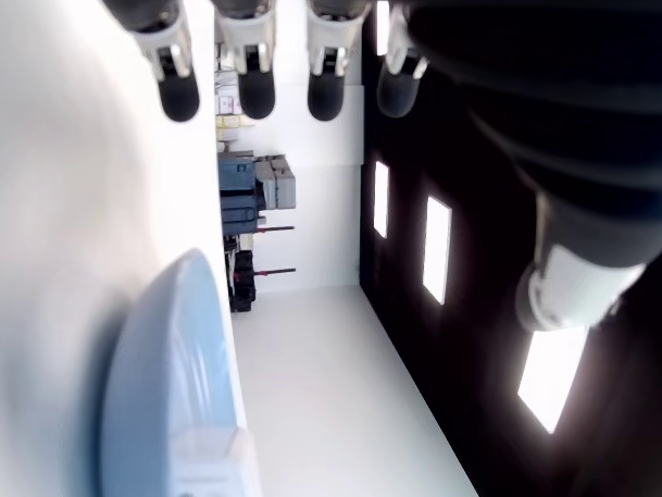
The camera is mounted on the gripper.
(1) Pixel [208, 355] and pixel [195, 367]: distance in millimetres? Reply in plain English.
Solution: About 11 mm apart.
(2) distance camera pixel [235, 445]
Measure in millimetres. Reply in plain English.
Solution: 194 mm or so.
(3) Give an estimate of the distance between pixel [165, 432] and pixel [235, 445]. Measure in millimetres. Reply in plain English.
Solution: Around 138 mm, point to point.
(4) How far is pixel [208, 355] from where the picture was taken in millimetres? Reply in plain English.
Solution: Roughly 183 mm.
